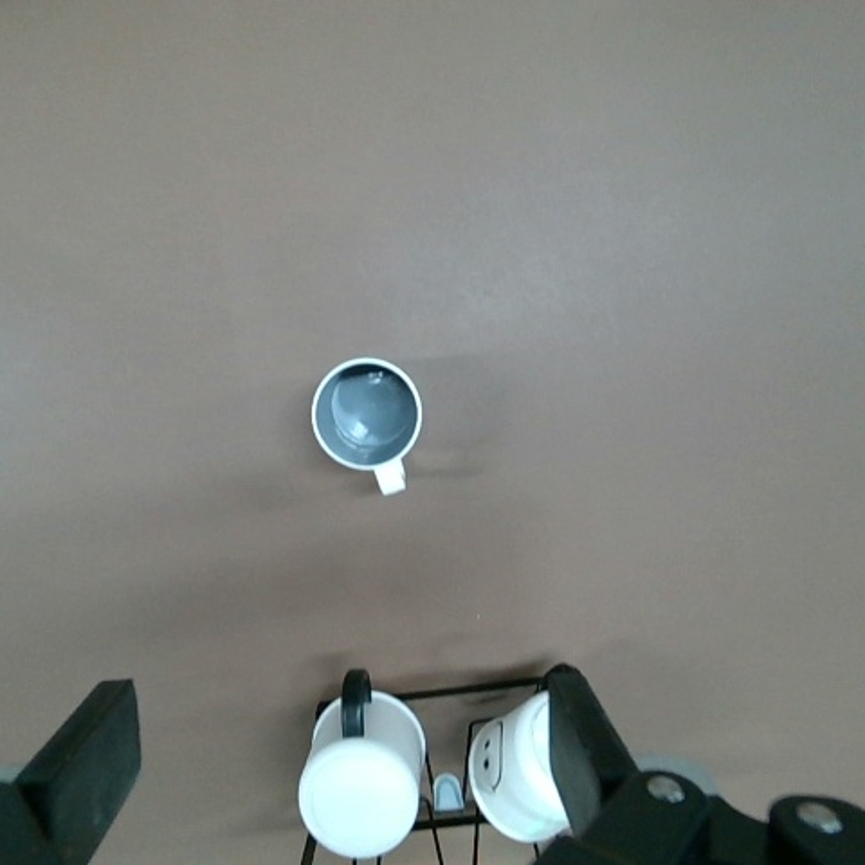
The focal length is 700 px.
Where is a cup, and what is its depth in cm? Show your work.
Location: (359, 788)
Opposite edges: (310, 751), (419, 781)
Size in the image = sqrt((419 - 310)^2 + (781 - 751)^2) = 113 px
True size ≈ 8.1 cm
Distance from the camera = focal length * true size / size in the image = 700 * 8.1 / 113 = 50.2 cm
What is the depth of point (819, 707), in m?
0.620
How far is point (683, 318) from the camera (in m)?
0.588
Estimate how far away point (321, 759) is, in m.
0.491
